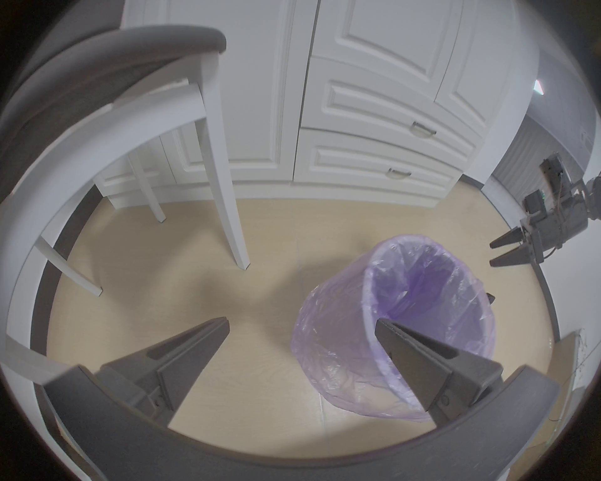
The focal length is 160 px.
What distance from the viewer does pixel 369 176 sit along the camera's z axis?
21.27 inches

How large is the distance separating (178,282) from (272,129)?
47.8cm

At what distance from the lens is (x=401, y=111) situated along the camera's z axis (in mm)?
344

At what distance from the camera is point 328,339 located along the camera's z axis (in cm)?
17.1

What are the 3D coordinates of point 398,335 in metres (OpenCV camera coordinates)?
(0.049, 0.048, 0.067)

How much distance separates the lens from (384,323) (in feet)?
0.268

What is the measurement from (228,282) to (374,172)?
1.949ft

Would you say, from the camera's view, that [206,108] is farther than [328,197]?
No

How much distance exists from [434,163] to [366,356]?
28.71 inches

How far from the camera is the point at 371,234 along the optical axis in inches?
21.69

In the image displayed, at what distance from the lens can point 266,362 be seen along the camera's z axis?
11.35 inches

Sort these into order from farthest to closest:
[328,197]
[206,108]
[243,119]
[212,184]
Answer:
[328,197]
[243,119]
[212,184]
[206,108]

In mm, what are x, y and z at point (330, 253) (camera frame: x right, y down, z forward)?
(90, 39, 478)

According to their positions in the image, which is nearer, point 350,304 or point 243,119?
point 350,304

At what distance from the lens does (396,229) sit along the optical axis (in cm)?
58.3

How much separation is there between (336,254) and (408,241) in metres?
0.277

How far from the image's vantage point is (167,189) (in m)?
0.468

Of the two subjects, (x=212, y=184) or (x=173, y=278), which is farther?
(x=173, y=278)

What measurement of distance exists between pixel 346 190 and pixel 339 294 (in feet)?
1.648

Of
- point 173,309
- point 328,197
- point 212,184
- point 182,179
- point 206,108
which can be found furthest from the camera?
point 328,197

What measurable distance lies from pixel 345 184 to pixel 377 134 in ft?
0.698

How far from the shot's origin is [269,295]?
38.0 cm

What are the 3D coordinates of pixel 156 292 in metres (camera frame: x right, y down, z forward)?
(-0.380, 0.136, 0.329)
